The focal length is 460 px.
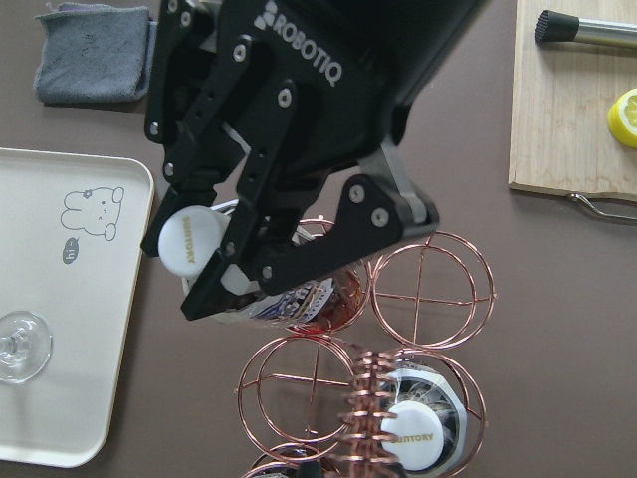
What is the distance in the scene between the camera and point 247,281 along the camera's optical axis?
7.41 inches

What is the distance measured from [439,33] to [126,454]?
1.493 feet

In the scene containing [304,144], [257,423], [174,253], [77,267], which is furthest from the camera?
[77,267]

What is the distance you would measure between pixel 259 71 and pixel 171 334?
0.36 m

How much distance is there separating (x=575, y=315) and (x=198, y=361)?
1.228ft

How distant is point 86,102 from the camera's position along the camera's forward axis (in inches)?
20.41

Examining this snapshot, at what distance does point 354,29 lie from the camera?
13.6cm

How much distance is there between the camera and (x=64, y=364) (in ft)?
1.49

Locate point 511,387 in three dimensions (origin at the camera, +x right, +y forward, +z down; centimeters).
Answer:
(18.3, 44.1, 13.9)

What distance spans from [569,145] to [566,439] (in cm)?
29.3

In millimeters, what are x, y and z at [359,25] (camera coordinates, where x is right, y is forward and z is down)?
(12, 135, -63)

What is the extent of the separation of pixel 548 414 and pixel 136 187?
472 mm

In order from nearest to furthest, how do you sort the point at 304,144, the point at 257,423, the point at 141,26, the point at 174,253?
the point at 304,144
the point at 174,253
the point at 257,423
the point at 141,26

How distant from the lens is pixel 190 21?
174 millimetres

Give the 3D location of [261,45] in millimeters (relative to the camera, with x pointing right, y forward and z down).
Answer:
(-19, 152, -65)

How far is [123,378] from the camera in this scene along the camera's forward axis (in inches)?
17.80

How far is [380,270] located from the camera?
470mm

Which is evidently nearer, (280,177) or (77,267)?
(280,177)

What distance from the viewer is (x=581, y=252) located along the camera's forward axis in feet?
1.54

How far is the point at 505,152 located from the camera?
49.8 centimetres

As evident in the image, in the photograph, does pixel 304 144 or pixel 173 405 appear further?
pixel 173 405

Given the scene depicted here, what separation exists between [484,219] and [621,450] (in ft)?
0.82

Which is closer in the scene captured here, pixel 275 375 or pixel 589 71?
pixel 275 375
